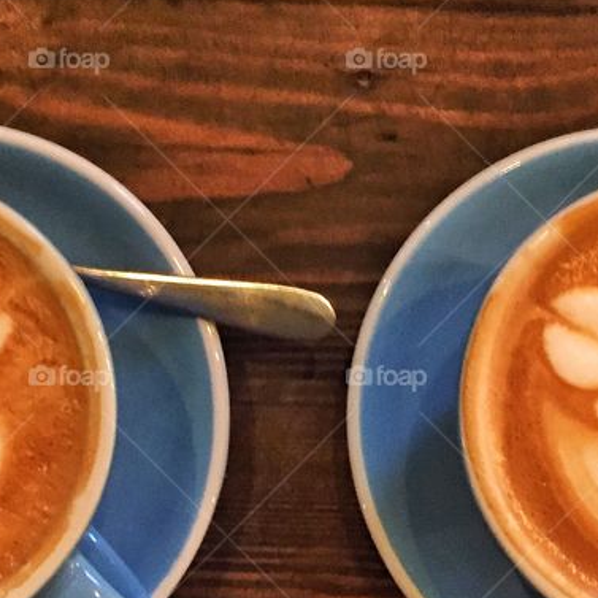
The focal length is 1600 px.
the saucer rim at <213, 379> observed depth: 15.4 inches
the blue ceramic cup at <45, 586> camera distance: 14.1 inches
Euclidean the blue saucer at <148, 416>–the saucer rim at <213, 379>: 0.7 inches
